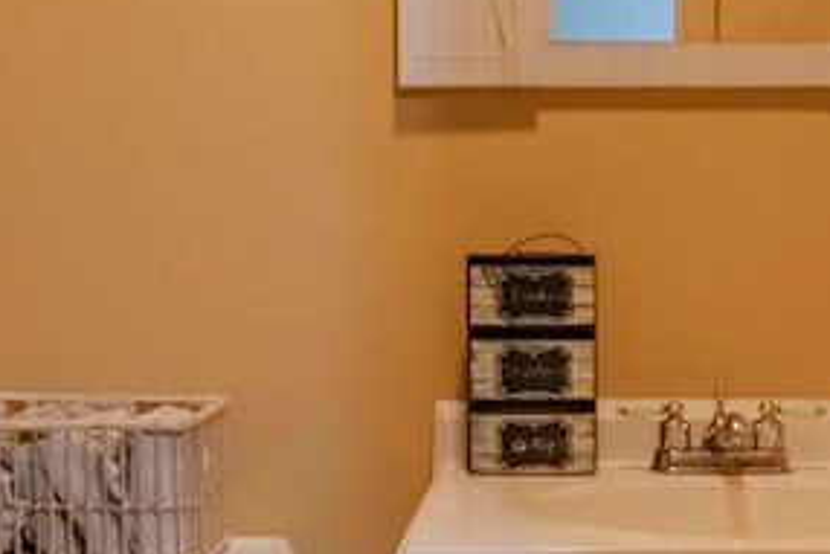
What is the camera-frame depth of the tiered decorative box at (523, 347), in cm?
146.8
